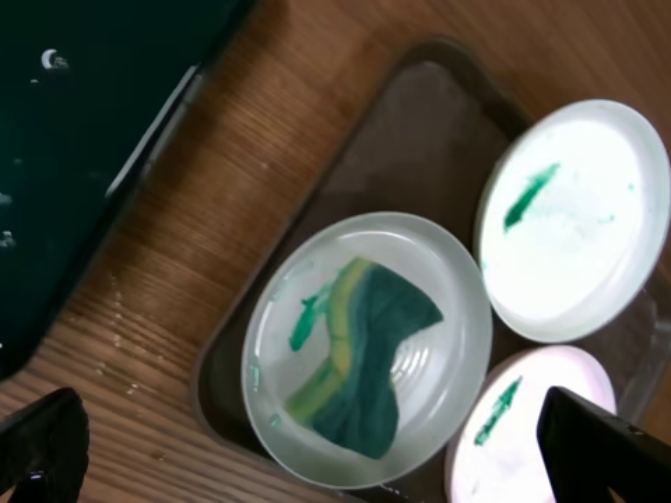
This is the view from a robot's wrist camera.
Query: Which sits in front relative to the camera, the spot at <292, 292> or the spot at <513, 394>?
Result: the spot at <292, 292>
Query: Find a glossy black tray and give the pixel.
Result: <6, 166>
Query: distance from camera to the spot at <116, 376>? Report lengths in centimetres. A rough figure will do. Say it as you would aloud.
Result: twenty-five centimetres
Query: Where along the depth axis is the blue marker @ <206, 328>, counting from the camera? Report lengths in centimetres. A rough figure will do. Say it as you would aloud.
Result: not visible
